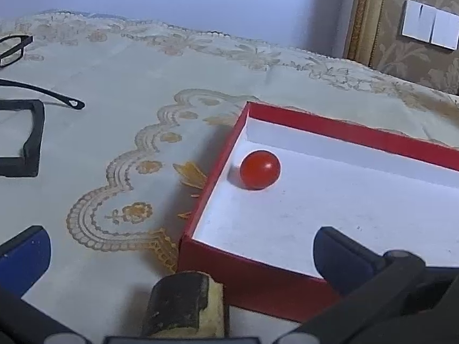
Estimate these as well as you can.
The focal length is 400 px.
Q1. Judging by the image, how wide do you think the small red tomato @ (261, 167) is?
A1. Roughly 2.8 cm.

Q2. Could you estimate how far the red-walled white-floored box @ (439, 203) is from the camera?
A2. Roughly 27.1 cm.

